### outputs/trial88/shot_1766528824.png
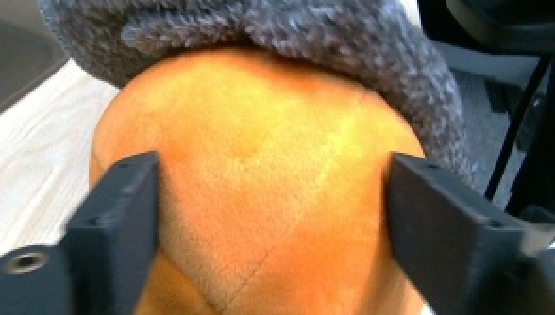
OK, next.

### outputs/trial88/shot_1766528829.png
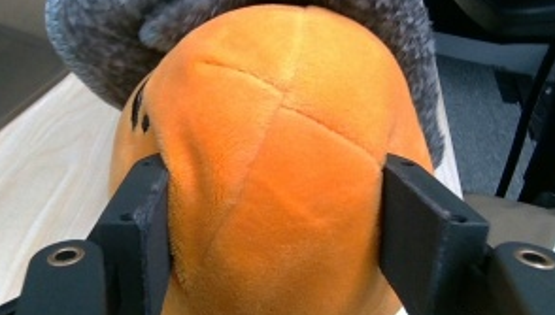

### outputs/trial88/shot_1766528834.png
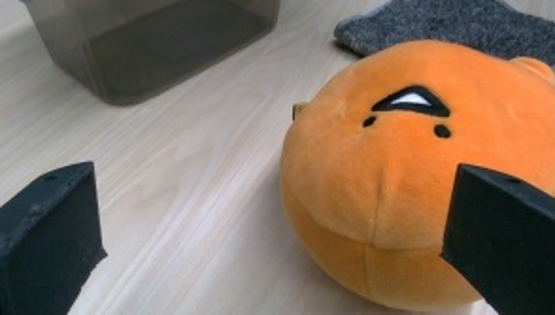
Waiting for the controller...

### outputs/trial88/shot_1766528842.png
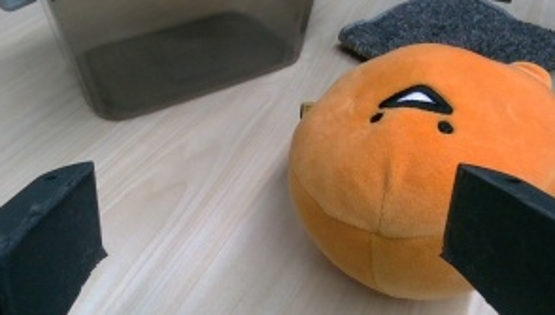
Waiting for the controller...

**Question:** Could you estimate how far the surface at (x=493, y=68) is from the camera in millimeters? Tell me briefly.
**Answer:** It's about 185 mm away.

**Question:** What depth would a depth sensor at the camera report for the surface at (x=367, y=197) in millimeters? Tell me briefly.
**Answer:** About 158 mm.

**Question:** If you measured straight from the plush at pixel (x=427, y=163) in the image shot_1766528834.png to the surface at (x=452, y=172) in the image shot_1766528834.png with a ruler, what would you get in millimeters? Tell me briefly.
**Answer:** About 9 mm.

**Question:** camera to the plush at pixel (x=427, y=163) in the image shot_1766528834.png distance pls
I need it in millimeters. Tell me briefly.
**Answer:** It's about 142 mm away.

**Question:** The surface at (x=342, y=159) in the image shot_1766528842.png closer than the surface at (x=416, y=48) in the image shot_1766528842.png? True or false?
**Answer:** True.

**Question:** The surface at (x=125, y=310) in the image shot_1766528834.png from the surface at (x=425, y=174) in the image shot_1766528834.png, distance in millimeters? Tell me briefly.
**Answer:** Around 155 mm.

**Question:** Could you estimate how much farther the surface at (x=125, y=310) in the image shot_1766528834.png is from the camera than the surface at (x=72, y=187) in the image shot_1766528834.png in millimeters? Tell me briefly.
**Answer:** That's about 121 mm.

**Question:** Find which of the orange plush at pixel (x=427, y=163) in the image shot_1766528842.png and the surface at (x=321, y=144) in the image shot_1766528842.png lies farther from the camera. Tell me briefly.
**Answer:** The surface at (x=321, y=144) in the image shot_1766528842.png sits farther back.

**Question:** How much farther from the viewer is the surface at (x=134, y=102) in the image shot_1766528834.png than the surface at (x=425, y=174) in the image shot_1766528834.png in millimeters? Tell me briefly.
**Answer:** The surface at (x=134, y=102) in the image shot_1766528834.png is farther by 169 mm.

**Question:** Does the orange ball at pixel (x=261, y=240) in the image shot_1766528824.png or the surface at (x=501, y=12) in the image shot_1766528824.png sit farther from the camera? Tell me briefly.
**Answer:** The surface at (x=501, y=12) in the image shot_1766528824.png.

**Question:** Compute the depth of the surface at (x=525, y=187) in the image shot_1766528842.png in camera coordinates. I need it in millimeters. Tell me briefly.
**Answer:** 88 mm, roughly.

